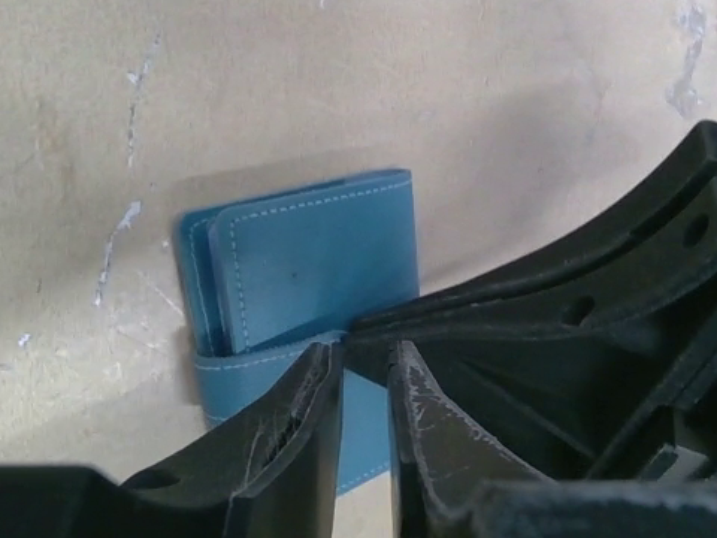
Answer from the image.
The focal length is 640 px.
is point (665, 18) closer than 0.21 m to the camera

no

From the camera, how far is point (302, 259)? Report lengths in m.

0.192 m

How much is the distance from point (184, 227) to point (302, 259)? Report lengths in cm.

3.5 cm

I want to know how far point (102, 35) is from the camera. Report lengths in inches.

6.5 in

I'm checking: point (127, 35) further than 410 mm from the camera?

no

